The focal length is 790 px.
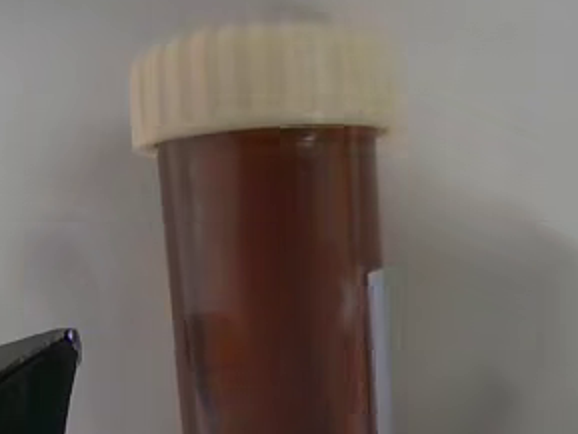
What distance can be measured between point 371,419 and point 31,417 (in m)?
0.04

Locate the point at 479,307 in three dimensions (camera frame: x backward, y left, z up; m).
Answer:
(-0.117, -0.028, -0.013)

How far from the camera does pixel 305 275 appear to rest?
0.09 metres

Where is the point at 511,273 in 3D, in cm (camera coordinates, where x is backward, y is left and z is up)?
(-11.7, -3.3, -0.8)

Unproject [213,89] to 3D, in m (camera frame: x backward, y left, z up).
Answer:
(-0.094, 0.009, 0.015)

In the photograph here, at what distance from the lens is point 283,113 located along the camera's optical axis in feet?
0.31

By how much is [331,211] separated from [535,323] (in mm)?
41

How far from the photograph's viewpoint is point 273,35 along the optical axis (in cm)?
9.5

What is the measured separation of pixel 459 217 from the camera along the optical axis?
4.67 inches

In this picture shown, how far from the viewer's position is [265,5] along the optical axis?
12.0cm

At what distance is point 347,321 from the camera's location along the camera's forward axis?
0.314 ft

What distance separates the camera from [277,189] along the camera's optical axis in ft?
0.31

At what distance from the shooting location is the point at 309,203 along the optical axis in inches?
3.71

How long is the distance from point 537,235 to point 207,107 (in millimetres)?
54

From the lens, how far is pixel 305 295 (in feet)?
0.31
